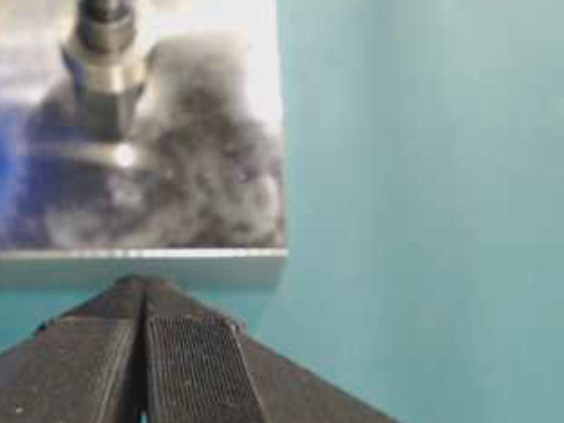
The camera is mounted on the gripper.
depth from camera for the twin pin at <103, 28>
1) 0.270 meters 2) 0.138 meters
1) 0.270 meters
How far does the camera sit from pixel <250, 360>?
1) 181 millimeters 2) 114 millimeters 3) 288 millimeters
2) 114 millimeters
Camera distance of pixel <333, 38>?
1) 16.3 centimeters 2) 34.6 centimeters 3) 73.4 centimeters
2) 34.6 centimeters
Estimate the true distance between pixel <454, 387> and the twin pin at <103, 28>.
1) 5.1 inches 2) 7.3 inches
1) 5.1 inches
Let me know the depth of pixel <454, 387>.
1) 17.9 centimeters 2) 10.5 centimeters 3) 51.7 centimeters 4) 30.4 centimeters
4) 30.4 centimeters
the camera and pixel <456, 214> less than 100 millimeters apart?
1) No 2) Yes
1) No
